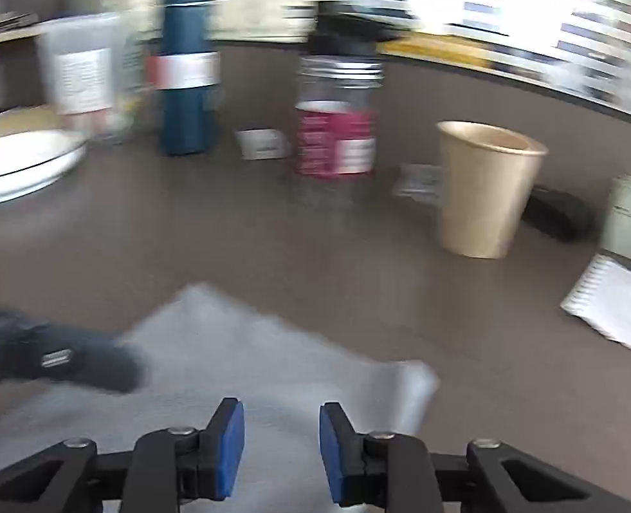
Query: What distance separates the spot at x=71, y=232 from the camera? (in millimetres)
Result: Approx. 362 millimetres
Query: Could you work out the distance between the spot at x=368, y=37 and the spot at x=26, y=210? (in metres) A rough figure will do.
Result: Approx. 0.37 metres
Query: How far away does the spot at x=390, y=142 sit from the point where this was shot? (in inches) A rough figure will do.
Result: Approx. 22 inches
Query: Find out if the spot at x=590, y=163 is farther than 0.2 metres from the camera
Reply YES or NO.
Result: YES
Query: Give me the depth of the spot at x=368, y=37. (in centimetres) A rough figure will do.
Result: Approx. 42 centimetres
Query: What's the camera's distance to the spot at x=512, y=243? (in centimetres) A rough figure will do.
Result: Approx. 40 centimetres
